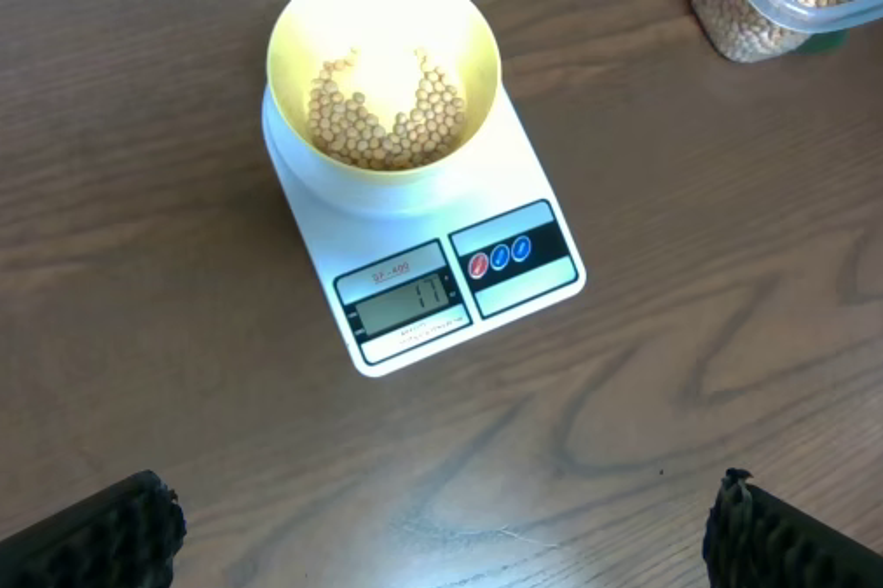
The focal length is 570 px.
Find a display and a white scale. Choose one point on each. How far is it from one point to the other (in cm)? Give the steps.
Display: pixel (419, 297), depth ~ 33.3 cm
White scale: pixel (442, 252), depth ~ 33.7 cm
Difference in the image plane ~ 3.0 cm
Depth difference = 33.7 - 33.3 = 0.4 cm
Distance = sqrt(difference in the image plane**2 + depth difference**2) = sqrt(3.0**2 + 0.4**2) = 3.0 cm
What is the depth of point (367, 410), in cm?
33.6
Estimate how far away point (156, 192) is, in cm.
34.6
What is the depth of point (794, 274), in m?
0.383
